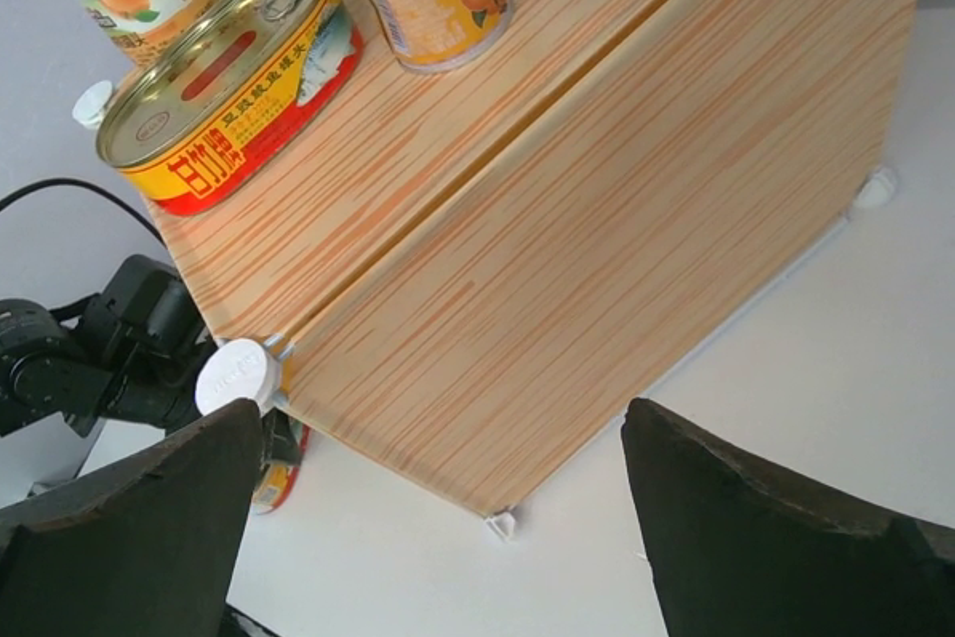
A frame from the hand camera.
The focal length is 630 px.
Need the left-right offset of the tin @ x=245, y=79 wrt the fingertips. Use a full sentence.
=> In the left-right direction, the tin @ x=245, y=79 is displaced from the claw by 91 millimetres to the left.
tcp to the orange label @ x=440, y=4 along the approach axis, how far
Use a full sentence.
=> To be level with the orange label @ x=440, y=4, the gripper must still advance 202 millimetres.
80 millimetres forward along the gripper axis — would that still leave it short of the tin @ x=245, y=79? Write 1 for yes and 0 for no.
=> 1
